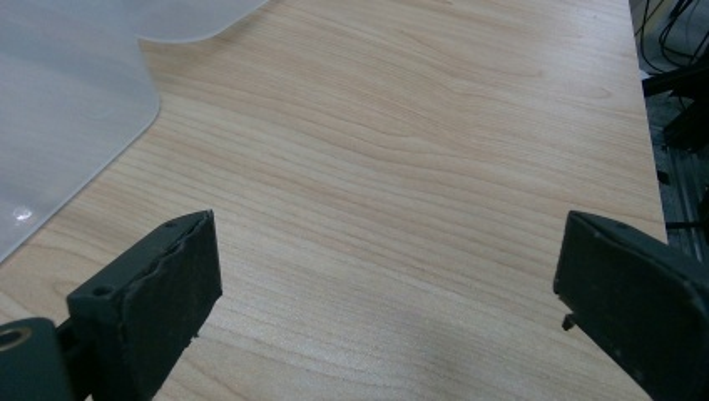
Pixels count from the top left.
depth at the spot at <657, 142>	122.2 cm
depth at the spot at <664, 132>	123.7 cm
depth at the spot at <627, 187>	18.5 cm
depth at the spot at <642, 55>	142.9 cm
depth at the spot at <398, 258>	15.4 cm
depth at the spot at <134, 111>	18.5 cm
